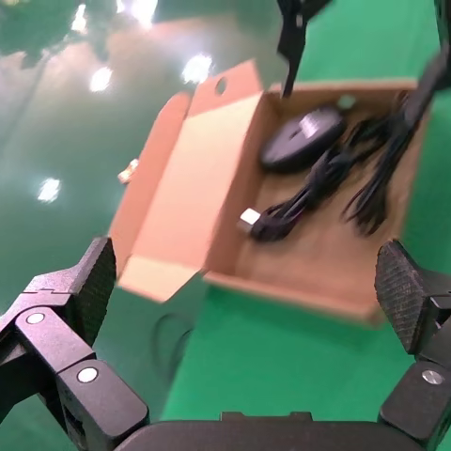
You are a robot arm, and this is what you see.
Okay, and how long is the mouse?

10.2 cm

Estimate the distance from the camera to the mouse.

46.0 cm

